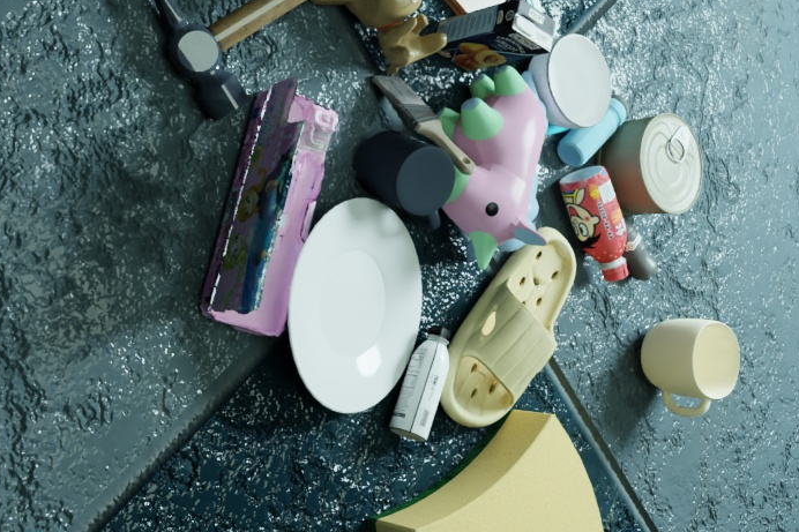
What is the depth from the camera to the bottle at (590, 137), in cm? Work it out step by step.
Opposite edges: (562, 161), (625, 98)
True size across the line of sight ≈ 11.1 cm
Apparent size = √((625 - 562)² + (161 - 98)²) = 89 px
Focal length ≈ 1060 px
Distance from the camera = focal length × true size / apparent size = 1060 × 11.1 / 89 = 132.2 cm
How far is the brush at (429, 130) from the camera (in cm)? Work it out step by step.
Opposite edges: (376, 75), (471, 173)
True size across the line of sight ≈ 14.2 cm
Apparent size = √((471 - 376)² + (173 - 75)²) = 136 px
Distance from the camera = focal length × true size / apparent size = 1060 × 14.2 / 136 = 110.7 cm
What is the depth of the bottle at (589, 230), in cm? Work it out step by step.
Opposite edges: (579, 169), (616, 282)
True size across the line of sight ≈ 14.4 cm
Apparent size = √((616 - 579)² + (282 - 169)²) = 119 px
Distance from the camera = focal length × true size / apparent size = 1060 × 14.4 / 119 = 128.3 cm
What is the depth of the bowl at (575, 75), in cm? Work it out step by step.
Opposite edges: (572, 33), (572, 128)
True size across the line of sight ≈ 11.4 cm
Apparent size = 128 - 33 = 95 px
Distance from the camera = focal length × true size / apparent size = 1060 × 11.4 / 95 = 127.2 cm
